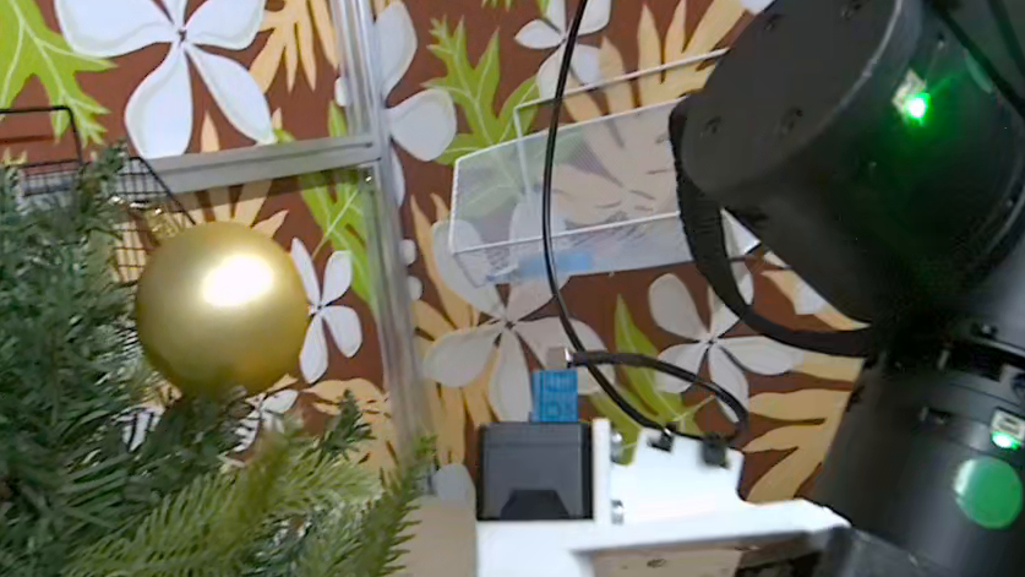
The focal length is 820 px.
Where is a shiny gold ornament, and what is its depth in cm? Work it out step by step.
Position in the image: (223, 306)
Edge pixels: (136, 308), (306, 308)
Size in pixels = 306 − 136 = 170 px
Actual size ≈ 5.3 cm
Depth = focal length × actual size ÷ size in pixels = 820 × 5.3 ÷ 170 = 25.6 cm
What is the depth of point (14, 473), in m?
0.264
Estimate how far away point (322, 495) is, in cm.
25.0
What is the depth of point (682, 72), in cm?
73.4
